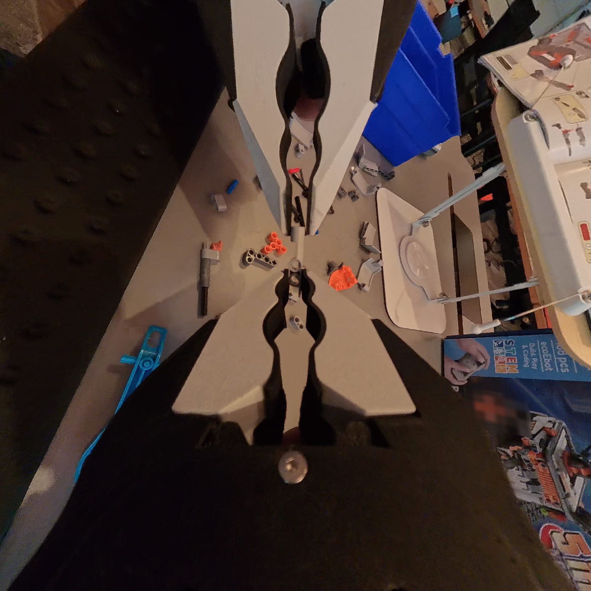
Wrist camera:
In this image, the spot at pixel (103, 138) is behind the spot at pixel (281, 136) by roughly 1.9 inches.
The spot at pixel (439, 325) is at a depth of 16.2 inches.
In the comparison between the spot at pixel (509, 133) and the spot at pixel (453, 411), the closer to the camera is the spot at pixel (453, 411).
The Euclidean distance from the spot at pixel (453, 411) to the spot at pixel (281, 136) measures 4.9 inches.
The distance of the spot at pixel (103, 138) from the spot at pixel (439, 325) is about 18.4 inches.
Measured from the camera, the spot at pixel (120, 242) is 6.2 inches away.
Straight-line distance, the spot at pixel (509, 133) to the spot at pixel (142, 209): 14.7 inches.
